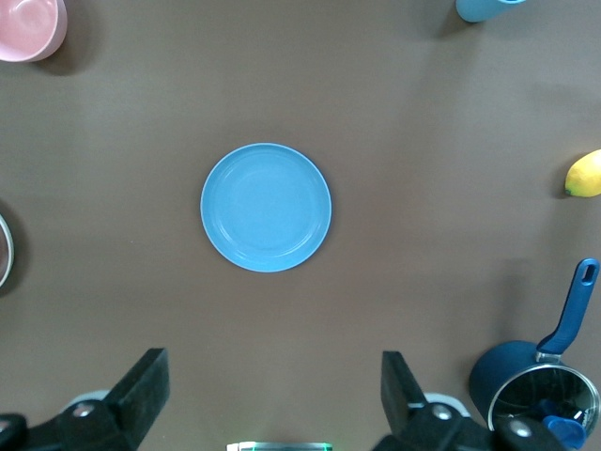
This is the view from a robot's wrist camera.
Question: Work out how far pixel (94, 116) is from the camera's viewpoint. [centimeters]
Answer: Approximately 54.6 cm.

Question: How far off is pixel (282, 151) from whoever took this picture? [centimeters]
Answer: Approximately 54.2 cm.

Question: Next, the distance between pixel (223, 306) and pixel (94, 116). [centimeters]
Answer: Approximately 35.7 cm.

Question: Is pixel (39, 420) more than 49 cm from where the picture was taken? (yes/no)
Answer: Yes.

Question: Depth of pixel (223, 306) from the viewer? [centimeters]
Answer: Approximately 60.8 cm.

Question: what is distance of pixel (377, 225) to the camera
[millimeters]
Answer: Approximately 577 mm.

